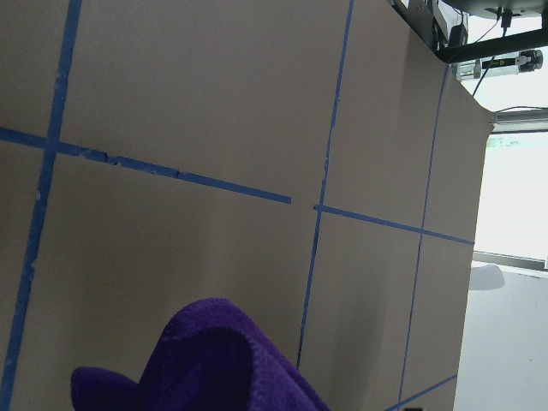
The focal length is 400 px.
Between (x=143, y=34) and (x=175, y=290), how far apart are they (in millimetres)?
270

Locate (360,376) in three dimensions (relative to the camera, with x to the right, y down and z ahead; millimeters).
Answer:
(165, 324, 765)

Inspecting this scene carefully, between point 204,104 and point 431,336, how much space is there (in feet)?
2.868

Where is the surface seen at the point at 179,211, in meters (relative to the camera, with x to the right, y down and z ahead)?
(-0.105, 0.004, 0.441)

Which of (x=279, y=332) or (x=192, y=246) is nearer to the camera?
(x=192, y=246)

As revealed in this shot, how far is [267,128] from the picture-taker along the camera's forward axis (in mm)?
533

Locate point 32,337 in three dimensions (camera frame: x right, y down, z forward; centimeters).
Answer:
(-20.8, 11.2, 34.2)

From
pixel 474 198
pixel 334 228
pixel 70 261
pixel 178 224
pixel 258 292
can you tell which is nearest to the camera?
pixel 70 261

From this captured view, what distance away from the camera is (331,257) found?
2.184 ft

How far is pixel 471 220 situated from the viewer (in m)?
1.195

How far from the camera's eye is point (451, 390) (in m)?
1.166

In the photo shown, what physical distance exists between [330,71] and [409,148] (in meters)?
0.315

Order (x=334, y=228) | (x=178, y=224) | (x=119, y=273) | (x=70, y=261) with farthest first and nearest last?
(x=334, y=228) → (x=178, y=224) → (x=119, y=273) → (x=70, y=261)

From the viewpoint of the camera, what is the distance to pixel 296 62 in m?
0.565

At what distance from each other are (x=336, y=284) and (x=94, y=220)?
1.405 ft

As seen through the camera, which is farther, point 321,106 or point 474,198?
point 474,198

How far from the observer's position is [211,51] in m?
0.456

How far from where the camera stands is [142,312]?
1.367 feet

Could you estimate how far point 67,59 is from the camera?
0.346m

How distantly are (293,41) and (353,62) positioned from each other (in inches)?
6.12

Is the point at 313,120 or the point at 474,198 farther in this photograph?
the point at 474,198

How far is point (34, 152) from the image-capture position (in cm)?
33.3

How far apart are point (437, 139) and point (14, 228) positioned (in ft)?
2.926
